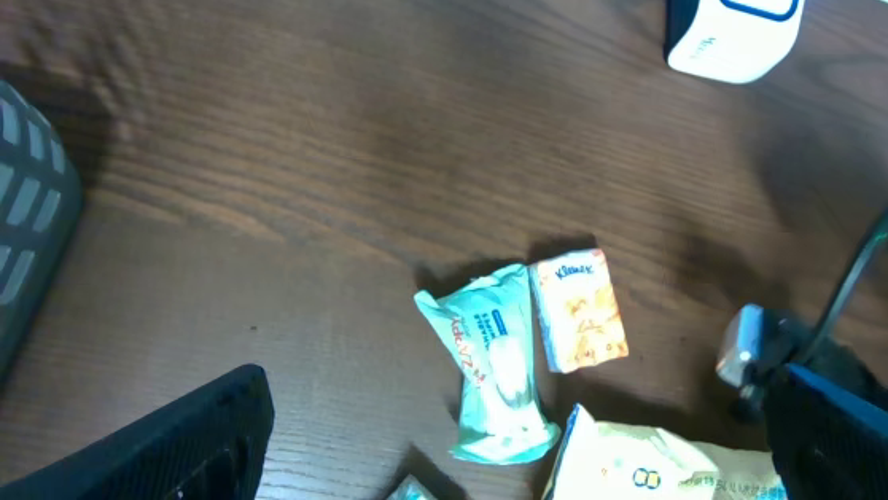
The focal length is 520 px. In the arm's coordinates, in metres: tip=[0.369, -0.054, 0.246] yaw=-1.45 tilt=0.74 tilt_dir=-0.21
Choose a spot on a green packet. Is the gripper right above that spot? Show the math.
Green packet: pixel (479, 317)
Spot straight below the gripper: (397, 353)
Gap right in the picture ≈ 0.045 m
Gap up in the picture ≈ 0.023 m
Picture right, in the arm's axes = (cos(yaw), sin(yaw)) = (cos(-1.45), sin(-1.45)) = (0.121, -0.993)
Picture up, in the arm's axes = (-sin(yaw), cos(yaw)) = (0.993, 0.121)
Move = gap right * picture right + gap up * picture up = 0.045 * (0.121, -0.993) + 0.023 * (0.993, 0.121) = (0.028, -0.042) m
Target = tip + move = (0.369, -0.054) + (0.028, -0.042) = (0.397, -0.096) m
Length of the move = sqrt(0.028^2 + (-0.042)^2) = 0.050 m
Lined up (within 0.02 m)? 0.050 >= 0.02, so no
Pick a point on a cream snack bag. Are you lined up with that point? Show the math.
Cream snack bag: pixel (575, 293)
Spot straight below the gripper: (397, 353)
Gap right in the picture ≈ 0.109 m
Gap up in the picture ≈ 0.039 m
Picture right, in the arm's axes = (cos(yaw), sin(yaw)) = (cos(-1.45), sin(-1.45)) = (0.121, -0.993)
Picture up, in the arm's axes = (-sin(yaw), cos(yaw)) = (0.993, 0.121)
Move = gap right * picture right + gap up * picture up = 0.109 * (0.121, -0.993) + 0.039 * (0.993, 0.121) = (0.052, -0.104) m
Target = tip + move = (0.369, -0.054) + (0.052, -0.104) = (0.421, -0.158) m
Length of the move = sqrt(0.052^2 + (-0.104)^2) = 0.116 m
Lined up (within 0.02 m)? 0.116 >= 0.02, so no
